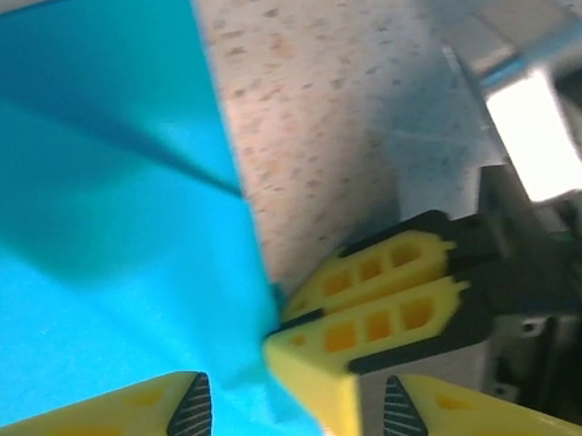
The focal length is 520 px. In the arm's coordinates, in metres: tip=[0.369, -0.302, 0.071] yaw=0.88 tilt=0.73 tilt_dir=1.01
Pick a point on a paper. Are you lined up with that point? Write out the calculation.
Paper: pixel (53, 221)
Spot straight below the gripper: (154, 278)
Error right in the image ≈ -0.021 m
Error up in the image ≈ 0.022 m
Image right, in the arm's axes = (cos(yaw), sin(yaw)) = (cos(0.88), sin(0.88)) = (0.637, 0.771)
Image up, in the arm's axes = (-sin(yaw), cos(yaw)) = (-0.771, 0.637)
Move = error right * image right + error up * image up = -0.021 * (0.637, 0.771) + 0.022 * (-0.771, 0.637) = (-0.030, -0.002) m
New position = tip + move = (0.369, -0.302) + (-0.030, -0.002) = (0.339, -0.304) m
Distance to move = sqrt((-0.030)^2 + (-0.002)^2) = 0.030 m
Lined up (within 0.02 m)? 0.030 >= 0.02, so no
